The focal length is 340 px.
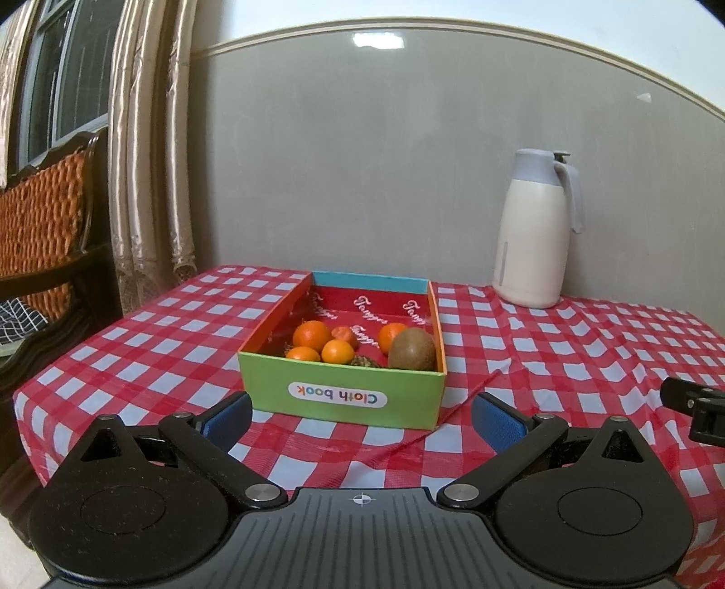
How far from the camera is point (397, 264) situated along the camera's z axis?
27.39 inches

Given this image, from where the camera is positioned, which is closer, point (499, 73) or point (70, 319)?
point (499, 73)

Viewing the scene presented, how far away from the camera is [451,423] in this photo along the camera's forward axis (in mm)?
274

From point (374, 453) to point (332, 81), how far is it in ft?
2.21

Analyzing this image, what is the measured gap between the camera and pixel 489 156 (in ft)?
1.89

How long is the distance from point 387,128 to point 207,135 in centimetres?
42.4

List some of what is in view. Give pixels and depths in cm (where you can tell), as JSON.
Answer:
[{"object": "small dark spiky fruit", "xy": [361, 361]}, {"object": "red-and-white checked tablecloth", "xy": [567, 363], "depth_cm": 36.4}, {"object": "brown kiwi", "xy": [411, 349], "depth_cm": 30.5}, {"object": "wooden chair", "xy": [45, 227]}, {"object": "shallow cardboard box", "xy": [342, 399], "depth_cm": 26.1}]

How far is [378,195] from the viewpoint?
0.65 m

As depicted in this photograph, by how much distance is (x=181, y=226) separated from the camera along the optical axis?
0.69m

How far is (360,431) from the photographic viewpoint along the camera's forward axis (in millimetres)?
266

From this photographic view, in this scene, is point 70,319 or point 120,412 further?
point 70,319

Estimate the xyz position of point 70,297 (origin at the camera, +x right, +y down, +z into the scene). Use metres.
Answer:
(-0.747, -0.041, 0.633)

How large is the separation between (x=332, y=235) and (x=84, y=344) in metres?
0.52

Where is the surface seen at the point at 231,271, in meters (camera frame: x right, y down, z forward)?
(-0.271, -0.088, 0.672)

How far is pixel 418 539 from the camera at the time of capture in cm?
4.8

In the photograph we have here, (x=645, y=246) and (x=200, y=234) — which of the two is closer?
(x=645, y=246)

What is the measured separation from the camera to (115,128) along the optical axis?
1.764 ft

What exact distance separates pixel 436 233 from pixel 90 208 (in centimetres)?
84.7
